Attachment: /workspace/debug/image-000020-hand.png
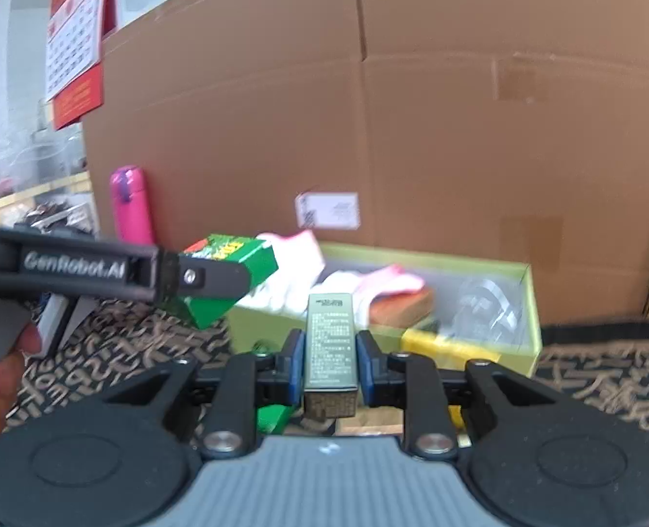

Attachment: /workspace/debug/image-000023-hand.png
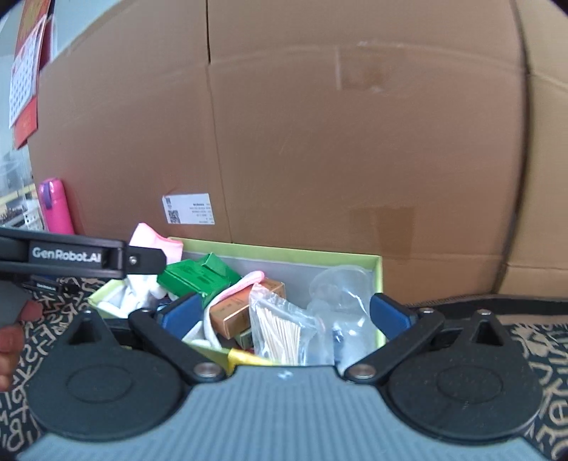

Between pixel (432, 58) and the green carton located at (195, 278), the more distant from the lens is the green carton located at (195, 278).
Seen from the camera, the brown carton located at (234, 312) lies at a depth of 23.8 centimeters.
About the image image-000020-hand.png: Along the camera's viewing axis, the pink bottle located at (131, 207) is 54.3 centimeters out.
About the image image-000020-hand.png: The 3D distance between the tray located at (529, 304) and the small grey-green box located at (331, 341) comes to 22.6 centimeters.
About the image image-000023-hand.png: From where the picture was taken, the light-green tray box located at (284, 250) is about 30.0 centimeters away.
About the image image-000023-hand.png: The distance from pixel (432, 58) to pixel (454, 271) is 22.9 centimeters.
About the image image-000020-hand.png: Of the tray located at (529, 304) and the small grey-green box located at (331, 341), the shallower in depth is the small grey-green box.
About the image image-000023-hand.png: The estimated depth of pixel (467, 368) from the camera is 4.7 centimeters.
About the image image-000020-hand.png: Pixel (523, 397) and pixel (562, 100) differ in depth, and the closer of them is pixel (523, 397).
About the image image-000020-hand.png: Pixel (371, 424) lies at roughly 24.9 centimeters from the camera.
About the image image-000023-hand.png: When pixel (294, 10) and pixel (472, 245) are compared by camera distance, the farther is pixel (472, 245).
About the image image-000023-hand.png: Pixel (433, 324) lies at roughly 7.4 centimeters from the camera.
